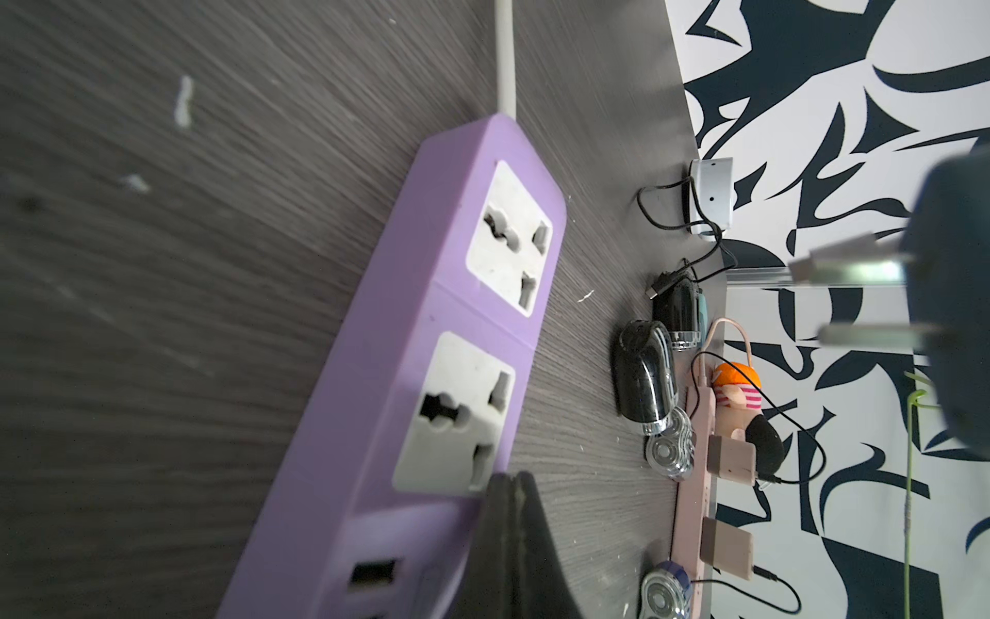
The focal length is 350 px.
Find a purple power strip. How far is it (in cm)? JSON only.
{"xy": [375, 375], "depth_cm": 7.5}
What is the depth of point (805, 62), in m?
0.418
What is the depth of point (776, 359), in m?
0.748
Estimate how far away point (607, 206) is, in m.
0.239
